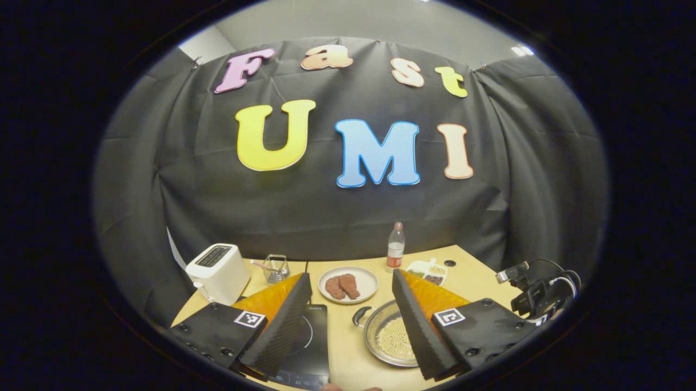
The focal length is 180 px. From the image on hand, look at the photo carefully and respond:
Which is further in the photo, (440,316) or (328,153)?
(328,153)

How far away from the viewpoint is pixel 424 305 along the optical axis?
0.083 meters

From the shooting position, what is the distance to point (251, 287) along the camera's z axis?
1.688ft

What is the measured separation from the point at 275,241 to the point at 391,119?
2.704 feet

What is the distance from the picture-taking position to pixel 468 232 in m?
0.767

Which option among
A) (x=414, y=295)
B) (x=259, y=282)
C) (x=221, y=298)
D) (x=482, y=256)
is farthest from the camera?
(x=482, y=256)

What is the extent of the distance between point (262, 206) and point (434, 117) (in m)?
0.953

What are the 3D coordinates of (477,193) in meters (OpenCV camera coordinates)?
(0.693, -0.029, 0.732)

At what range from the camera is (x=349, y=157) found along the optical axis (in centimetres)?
69.5

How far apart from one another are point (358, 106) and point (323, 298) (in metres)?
0.887

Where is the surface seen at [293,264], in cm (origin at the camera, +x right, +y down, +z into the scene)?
(-24.3, 34.0, 70.4)

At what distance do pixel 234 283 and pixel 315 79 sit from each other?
105.4 centimetres

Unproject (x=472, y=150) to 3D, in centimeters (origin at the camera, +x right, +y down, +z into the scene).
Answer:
(67.2, -28.7, 71.8)

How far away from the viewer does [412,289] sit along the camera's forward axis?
0.358ft

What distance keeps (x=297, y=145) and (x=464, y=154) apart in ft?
2.620

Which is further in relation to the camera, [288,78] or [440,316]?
[288,78]

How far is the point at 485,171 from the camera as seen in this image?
0.722m

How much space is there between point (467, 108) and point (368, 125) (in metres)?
0.696

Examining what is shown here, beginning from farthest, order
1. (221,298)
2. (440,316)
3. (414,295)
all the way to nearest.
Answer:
(221,298), (414,295), (440,316)

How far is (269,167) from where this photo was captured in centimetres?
64.9

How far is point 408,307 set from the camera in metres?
0.089

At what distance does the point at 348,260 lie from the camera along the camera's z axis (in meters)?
0.746

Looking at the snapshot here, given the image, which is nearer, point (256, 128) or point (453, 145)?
point (256, 128)
